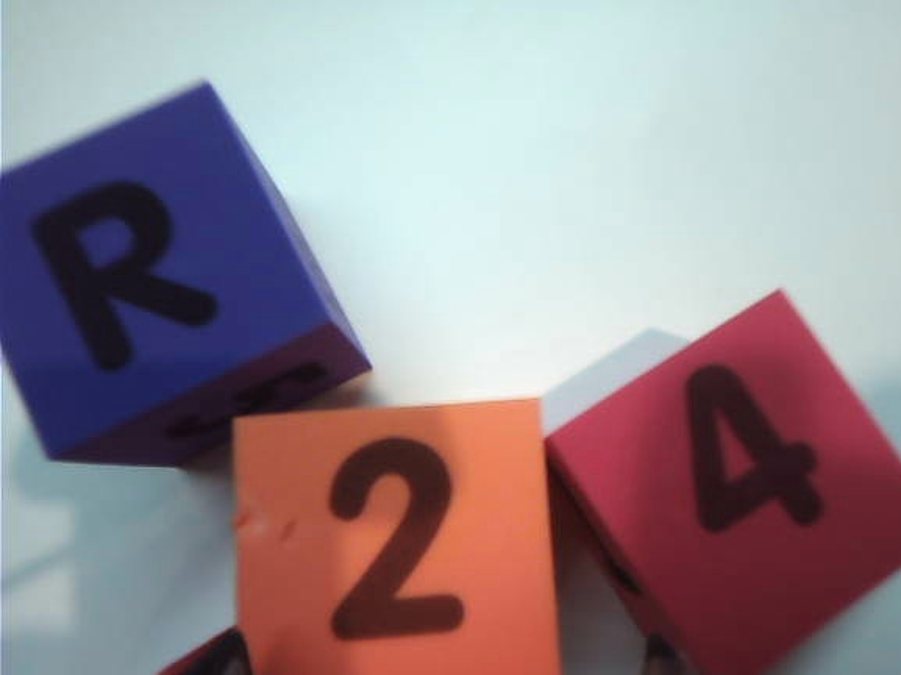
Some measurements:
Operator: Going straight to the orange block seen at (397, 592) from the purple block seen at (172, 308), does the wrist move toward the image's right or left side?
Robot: right
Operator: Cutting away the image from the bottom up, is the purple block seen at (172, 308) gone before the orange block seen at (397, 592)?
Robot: no
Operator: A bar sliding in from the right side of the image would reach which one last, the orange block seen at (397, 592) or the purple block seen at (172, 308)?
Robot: the purple block
